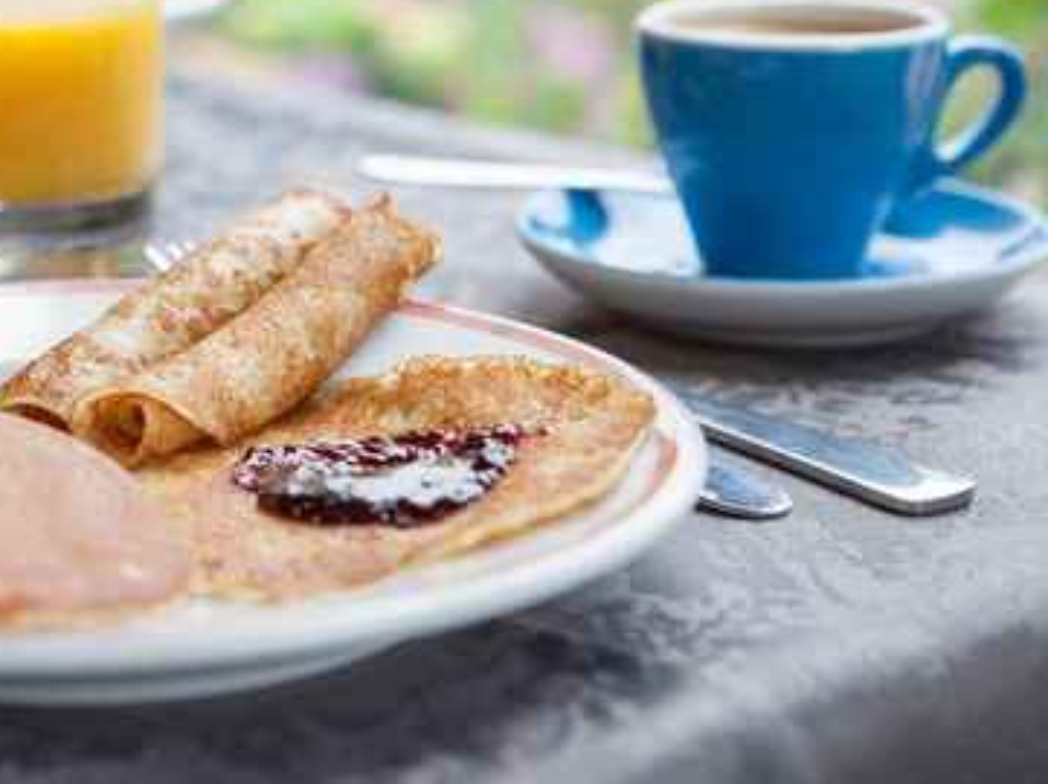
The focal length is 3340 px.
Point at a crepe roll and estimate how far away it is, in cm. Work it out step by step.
Location: (265, 346)
Opposite edges: (105, 451), (431, 233)
Span in the image = sqrt((431 - 105)^2 + (451 - 233)^2) = 392 px
True span ≈ 9.1 cm
Depth = focal length * true span / span in the image = 3340 * 9.1 / 392 = 77.5 cm
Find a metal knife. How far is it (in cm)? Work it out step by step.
Location: (834, 460)
Opposite edges: (683, 399), (968, 503)
Span in the image = sqrt((968 - 683)^2 + (503 - 399)^2) = 303 px
True span ≈ 7.0 cm
Depth = focal length * true span / span in the image = 3340 * 7.0 / 303 = 77.2 cm
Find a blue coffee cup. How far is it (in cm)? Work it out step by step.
Location: (808, 120)
Opposite edges: (657, 140), (1026, 85)
Span in the image = sqrt((1026 - 657)^2 + (140 - 85)^2) = 373 px
True span ≈ 10.0 cm
Depth = focal length * true span / span in the image = 3340 * 10.0 / 373 = 89.5 cm
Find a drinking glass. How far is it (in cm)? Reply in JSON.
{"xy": [10, 88], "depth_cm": 94.5}
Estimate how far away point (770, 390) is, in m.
0.843
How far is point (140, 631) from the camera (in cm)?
61.5
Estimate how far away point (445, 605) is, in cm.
62.4
